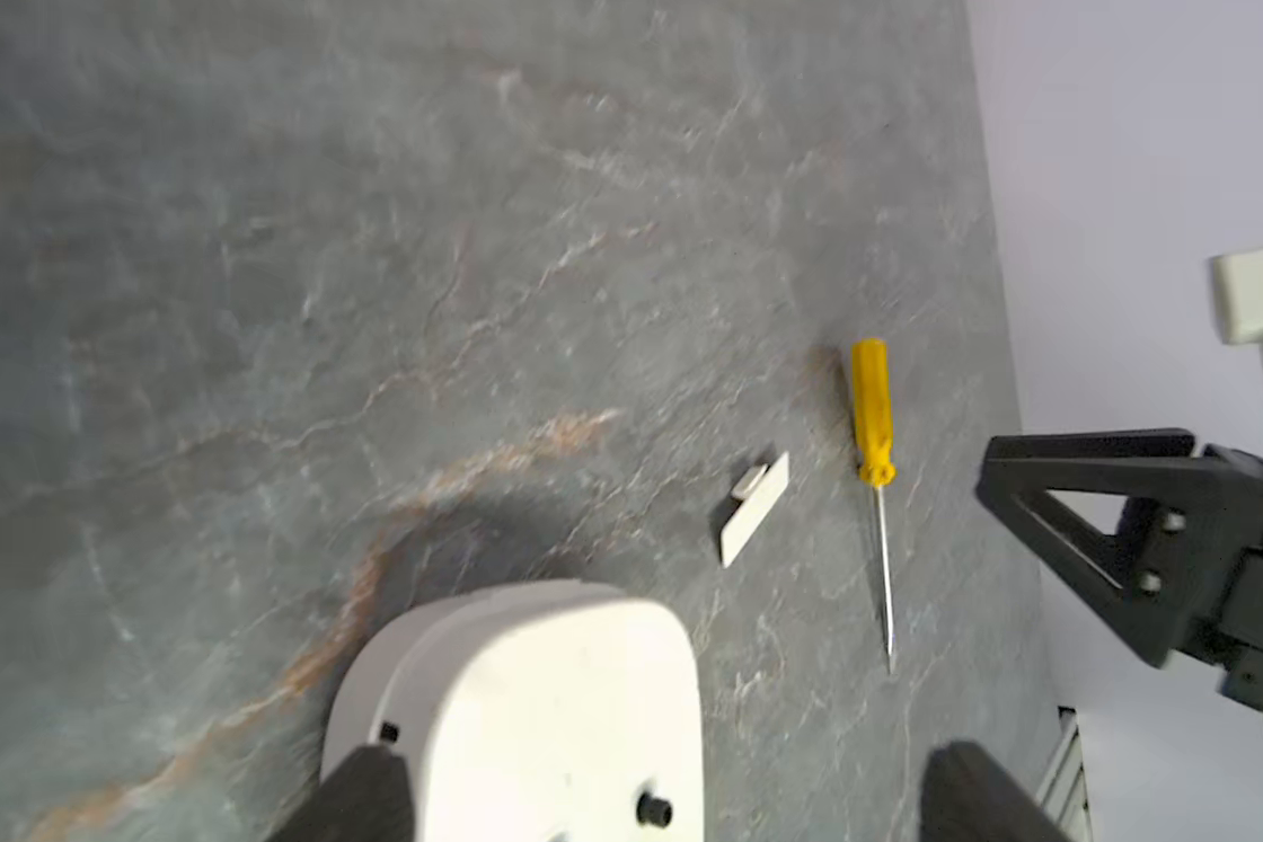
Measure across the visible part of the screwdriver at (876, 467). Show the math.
True span: about 15.9 cm
Edge pixels: (867, 340), (892, 670)
Span in the image = sqrt((892 - 867)^2 + (670 - 340)^2) = 331 px
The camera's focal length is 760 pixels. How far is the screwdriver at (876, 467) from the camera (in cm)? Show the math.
Distance = focal length * true span / span in the image = 760 * 15.9 / 331 = 36.5 cm
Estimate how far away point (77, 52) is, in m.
0.145
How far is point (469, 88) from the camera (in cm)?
21.8
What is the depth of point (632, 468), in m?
0.253
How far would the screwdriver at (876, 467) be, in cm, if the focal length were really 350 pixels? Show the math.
Distance = focal length * true span / span in the image = 350 * 15.9 / 331 = 16.8 cm
